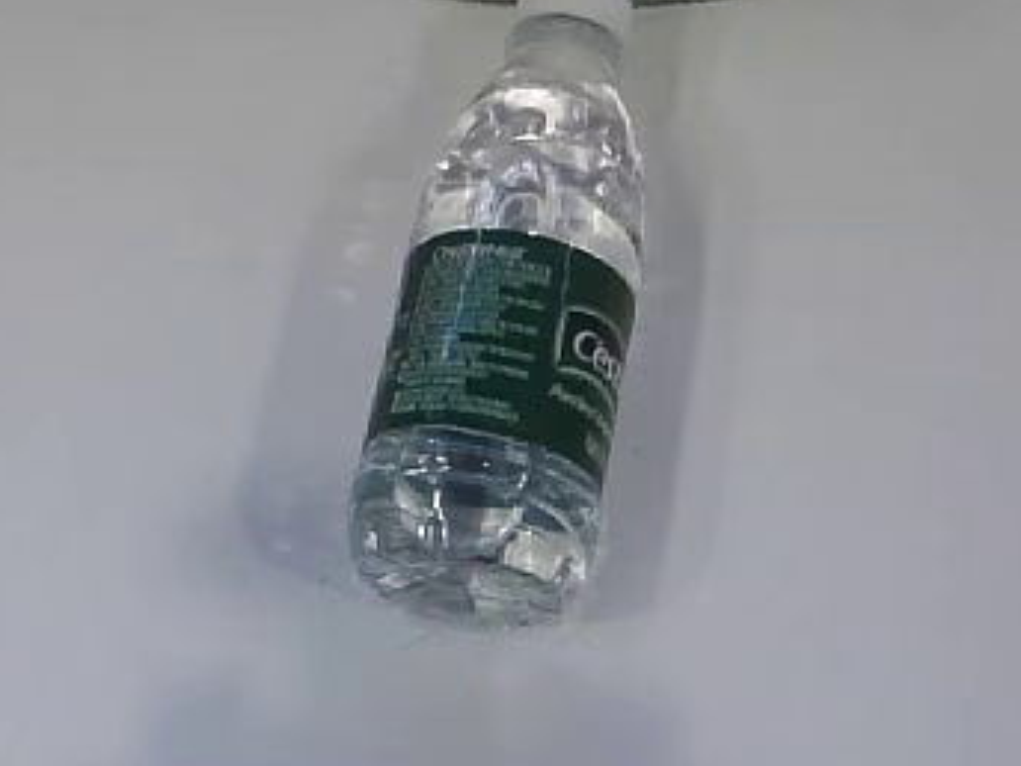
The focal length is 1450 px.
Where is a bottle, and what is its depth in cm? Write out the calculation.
Pixel: (497, 399)
Opposite edges: (405, 270), (632, 316)
Apparent size = sqrt((632 - 405)^2 + (316 - 270)^2) = 232 px
True size ≈ 5.7 cm
Distance = focal length * true size / apparent size = 1450 * 5.7 / 232 = 35.6 cm
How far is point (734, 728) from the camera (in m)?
0.360
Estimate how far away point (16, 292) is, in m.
0.436
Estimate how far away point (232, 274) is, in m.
0.426
